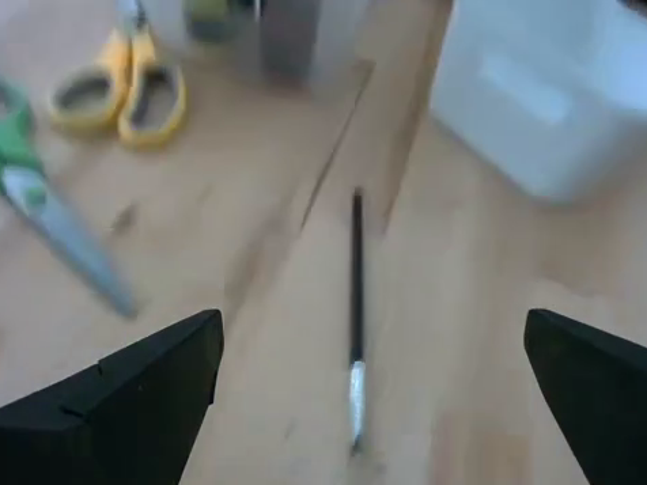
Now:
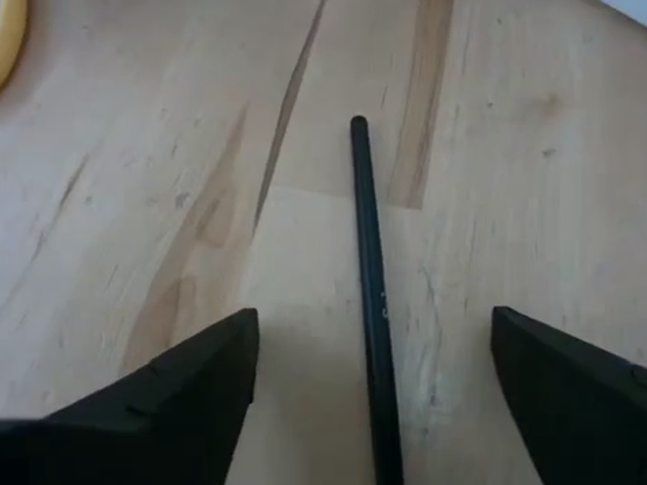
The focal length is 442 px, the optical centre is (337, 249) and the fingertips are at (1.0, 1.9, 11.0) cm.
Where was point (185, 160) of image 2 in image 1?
[264, 195]
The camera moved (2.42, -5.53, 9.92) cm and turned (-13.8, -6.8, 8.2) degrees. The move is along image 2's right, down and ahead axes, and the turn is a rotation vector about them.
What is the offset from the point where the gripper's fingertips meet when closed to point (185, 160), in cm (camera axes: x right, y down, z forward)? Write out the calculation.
In image 1: (264, 195)
Lens distortion: small
Corrected for the turn = (264, 195) rotated by (13.8, 6.8, -8.2) degrees = (299, 91)
Parallax in x = 299 − 185 = 114 px
Pixels from centre = 299 − 337 = -38 px
Depth = (focal length × move right − pixels from centre × move ahead) ÷ parallax = (442 × 2.42 − (-38) × 9.92) ÷ 114 = (1069.64 − (-376.96)) ÷ 114 = 1446.6 ÷ 114 = 12.7 cm
Right of the camera = (x − centre x) × depth ÷ focal length = (185 − 337) × 12.7 ÷ 442 = -4.4 cm
Down from the camera = (y − centre y) × depth ÷ focal length = (160 − 249) × 12.7 ÷ 442 = -2.6 cm
From the fingertips = (right, down, depth) − fingertips = (-4.4, -2.6, 12.7) − (1.0, 1.9, 11.0) = (-5.4, -4.5, 1.7) cm
Between the fingers? no
